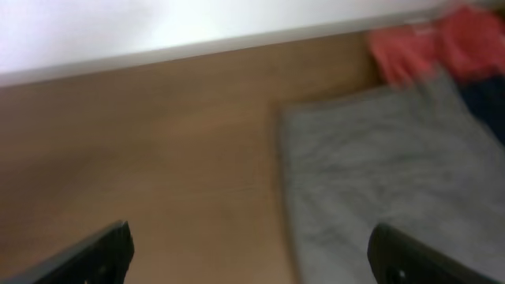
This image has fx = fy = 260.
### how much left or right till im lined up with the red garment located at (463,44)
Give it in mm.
right: 307 millimeters

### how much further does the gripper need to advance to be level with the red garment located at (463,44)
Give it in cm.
32.3 centimeters

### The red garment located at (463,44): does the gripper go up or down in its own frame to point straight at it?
up

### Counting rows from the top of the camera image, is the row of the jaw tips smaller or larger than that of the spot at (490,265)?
smaller

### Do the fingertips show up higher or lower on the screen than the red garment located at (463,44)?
lower

